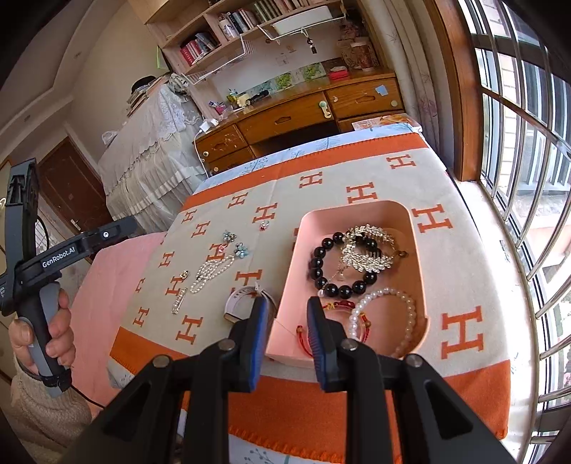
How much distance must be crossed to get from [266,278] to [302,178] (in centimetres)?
22.6

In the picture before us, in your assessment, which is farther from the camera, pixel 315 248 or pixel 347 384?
pixel 315 248

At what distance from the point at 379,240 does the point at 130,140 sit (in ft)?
6.40

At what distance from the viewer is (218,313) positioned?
28.6cm

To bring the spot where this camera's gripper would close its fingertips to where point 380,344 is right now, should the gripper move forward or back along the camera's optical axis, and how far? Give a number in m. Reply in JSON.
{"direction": "forward", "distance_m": 0.044}

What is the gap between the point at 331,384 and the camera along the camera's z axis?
65 mm

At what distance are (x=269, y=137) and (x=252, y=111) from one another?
0.17 m

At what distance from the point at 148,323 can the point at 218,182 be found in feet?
1.45

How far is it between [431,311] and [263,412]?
0.640ft

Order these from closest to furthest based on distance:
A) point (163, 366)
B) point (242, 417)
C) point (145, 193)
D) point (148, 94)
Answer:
1. point (163, 366)
2. point (242, 417)
3. point (148, 94)
4. point (145, 193)

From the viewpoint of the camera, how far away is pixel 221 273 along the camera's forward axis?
0.34m

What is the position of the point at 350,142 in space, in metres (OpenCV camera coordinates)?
(0.149, -0.239, 0.448)

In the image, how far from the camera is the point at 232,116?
44.55 inches

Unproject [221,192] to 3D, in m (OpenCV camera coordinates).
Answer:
(-0.170, -0.142, 0.548)

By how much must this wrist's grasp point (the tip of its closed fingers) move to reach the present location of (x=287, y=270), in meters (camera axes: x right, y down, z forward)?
(0.001, -0.005, 0.156)

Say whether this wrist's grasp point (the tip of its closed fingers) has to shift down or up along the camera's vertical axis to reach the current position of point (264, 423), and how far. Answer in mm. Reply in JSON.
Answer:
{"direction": "down", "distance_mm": 141}

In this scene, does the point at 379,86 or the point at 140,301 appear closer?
the point at 140,301

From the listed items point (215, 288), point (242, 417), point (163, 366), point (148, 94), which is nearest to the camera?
point (163, 366)

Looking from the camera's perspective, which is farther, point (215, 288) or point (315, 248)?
point (215, 288)

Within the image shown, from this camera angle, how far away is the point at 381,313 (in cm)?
19.3

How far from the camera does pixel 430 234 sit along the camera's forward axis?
223 mm

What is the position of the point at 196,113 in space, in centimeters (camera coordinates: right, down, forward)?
(-62.2, -92.5, 122.4)

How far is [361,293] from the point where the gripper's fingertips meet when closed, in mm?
112

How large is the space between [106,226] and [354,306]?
9.87 inches

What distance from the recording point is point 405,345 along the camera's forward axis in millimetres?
158

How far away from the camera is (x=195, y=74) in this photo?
104.4 cm

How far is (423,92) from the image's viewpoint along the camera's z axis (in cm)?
61.8
